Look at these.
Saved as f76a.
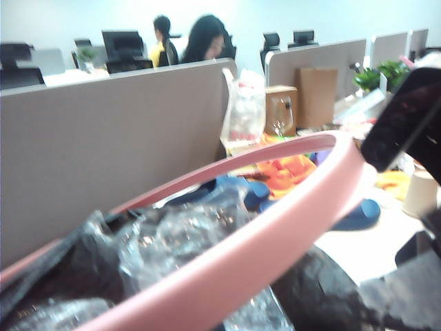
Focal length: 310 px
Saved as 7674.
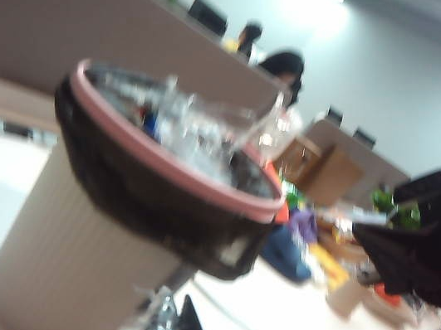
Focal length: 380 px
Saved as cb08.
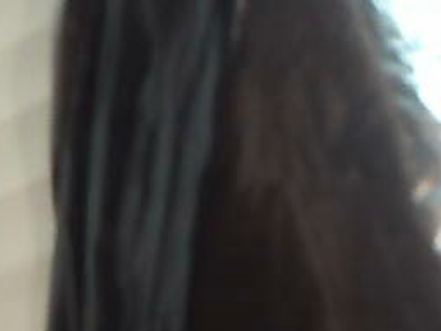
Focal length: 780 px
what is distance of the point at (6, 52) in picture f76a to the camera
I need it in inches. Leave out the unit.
110.8
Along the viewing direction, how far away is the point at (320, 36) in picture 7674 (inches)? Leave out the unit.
237.7
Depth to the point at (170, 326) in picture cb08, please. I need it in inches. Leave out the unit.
3.0
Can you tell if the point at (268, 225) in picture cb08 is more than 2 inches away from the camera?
Yes
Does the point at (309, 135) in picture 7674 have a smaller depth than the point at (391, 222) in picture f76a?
No
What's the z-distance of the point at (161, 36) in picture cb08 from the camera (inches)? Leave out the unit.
3.1
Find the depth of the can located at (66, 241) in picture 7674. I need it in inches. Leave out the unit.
13.3
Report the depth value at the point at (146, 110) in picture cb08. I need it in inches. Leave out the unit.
3.1
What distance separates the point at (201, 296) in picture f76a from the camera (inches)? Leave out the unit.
4.2
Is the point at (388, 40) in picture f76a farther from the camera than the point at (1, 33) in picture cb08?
Yes
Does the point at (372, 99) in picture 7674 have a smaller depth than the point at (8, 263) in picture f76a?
No
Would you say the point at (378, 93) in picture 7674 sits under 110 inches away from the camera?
No
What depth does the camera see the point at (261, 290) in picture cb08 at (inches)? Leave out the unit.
3.0
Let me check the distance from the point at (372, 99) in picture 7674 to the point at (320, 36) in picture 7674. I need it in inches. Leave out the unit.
58.6
